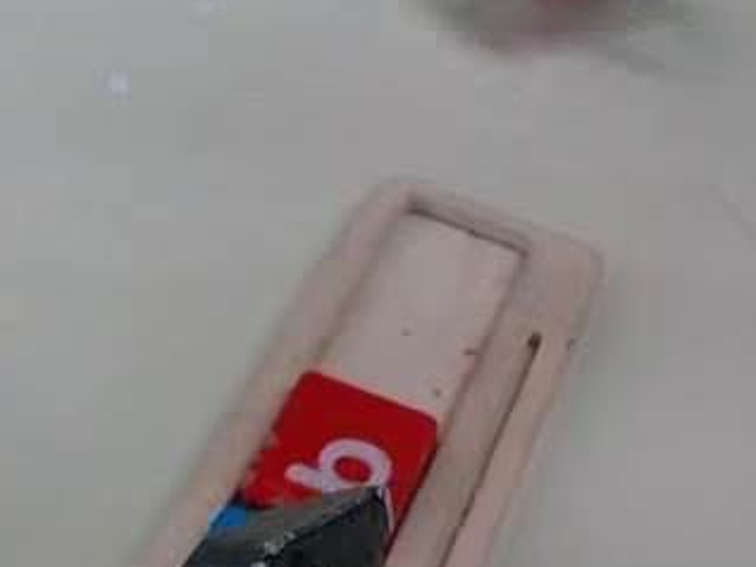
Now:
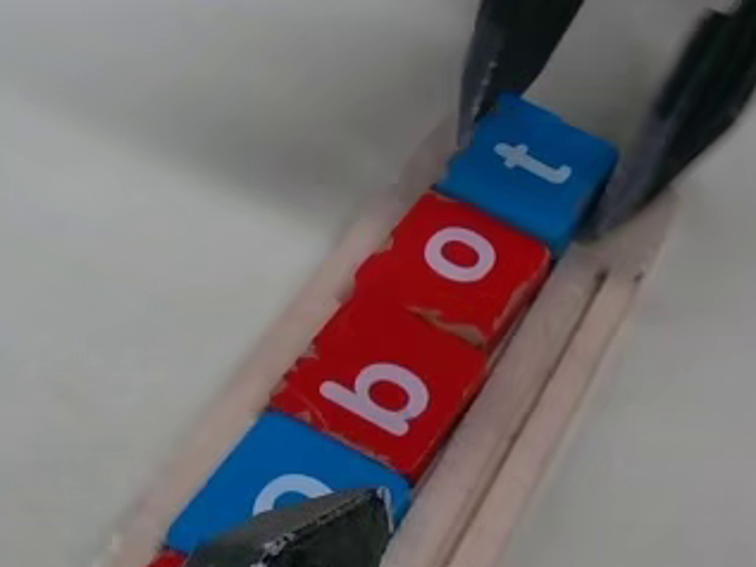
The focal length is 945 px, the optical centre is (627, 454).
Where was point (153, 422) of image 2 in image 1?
[106, 530]
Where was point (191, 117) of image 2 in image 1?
[114, 209]
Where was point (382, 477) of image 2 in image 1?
out of view
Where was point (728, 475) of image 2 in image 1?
[666, 533]
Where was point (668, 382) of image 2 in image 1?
[604, 446]
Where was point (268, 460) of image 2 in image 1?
hidden
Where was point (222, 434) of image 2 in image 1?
[177, 537]
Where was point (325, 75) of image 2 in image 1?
[245, 155]
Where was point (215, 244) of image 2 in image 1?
[150, 340]
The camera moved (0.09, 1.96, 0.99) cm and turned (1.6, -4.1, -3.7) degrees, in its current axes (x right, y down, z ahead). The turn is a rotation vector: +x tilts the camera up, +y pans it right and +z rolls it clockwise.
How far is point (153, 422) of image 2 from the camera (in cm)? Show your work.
Match in image 1: (106, 530)
Lens distortion: small
Corrected for the turn = (106, 530) rotated by (-1.6, 4.1, 3.7) degrees = (185, 523)
Disparity in y = 523 - 422 = 101 px
Pixels from centre = 523 - 454 = 69 px
Depth = (focal length * move down - pixels from centre * move ahead) / disparity = (945 * 1.96 - 69 * 0.99) / 101 = (1852.2 - 68.31) / 101 = 1783.89 / 101 = 17.7 cm
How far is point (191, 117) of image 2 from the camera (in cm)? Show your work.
Match in image 1: (114, 209)
Lens distortion: small
Corrected for the turn = (114, 209) rotated by (-1.6, 4.1, 3.7) degrees = (217, 216)
Disparity in y = 216 - 117 = 99 px
Pixels from centre = 216 - 454 = -238 px
Depth = (focal length * move down - pixels from centre * move ahead) / disparity = (945 * 1.96 - (-238) * 0.99) / 99 = (1852.2 - (-235.62)) / 99 = 2087.82 / 99 = 21.1 cm
